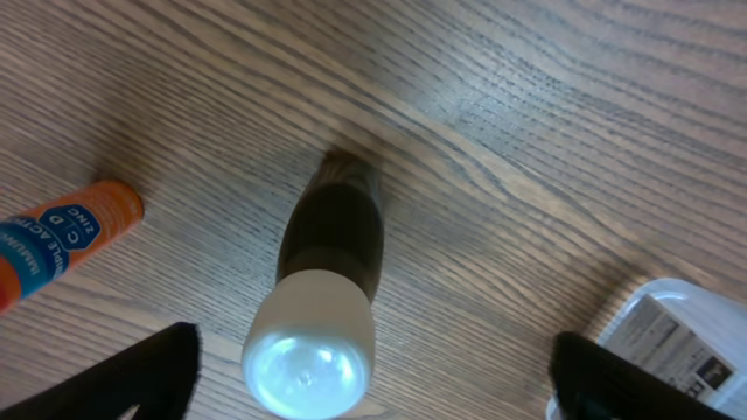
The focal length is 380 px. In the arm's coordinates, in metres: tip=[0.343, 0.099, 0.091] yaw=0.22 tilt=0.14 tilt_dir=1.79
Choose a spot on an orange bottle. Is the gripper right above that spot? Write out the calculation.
Orange bottle: at (58, 232)
Where the gripper would land: (371, 345)
Offset right in the picture: about -0.118 m
Offset up in the picture: about 0.009 m
Picture right, in the arm's axes = (cos(yaw), sin(yaw)) = (cos(0.22), sin(0.22)) = (0.976, 0.218)
Picture up, in the arm's axes = (-sin(yaw), cos(yaw)) = (-0.218, 0.976)
Move = offset right * picture right + offset up * picture up = -0.118 * (0.976, 0.218) + 0.009 * (-0.218, 0.976) = (-0.117, -0.017) m
Target = tip + move = (0.343, 0.099) + (-0.117, -0.017) = (0.226, 0.082) m
Length of the move = sqrt((-0.117)^2 + (-0.017)^2) = 0.118 m
Lined up (within 0.02 m)? 0.118 >= 0.02, so no
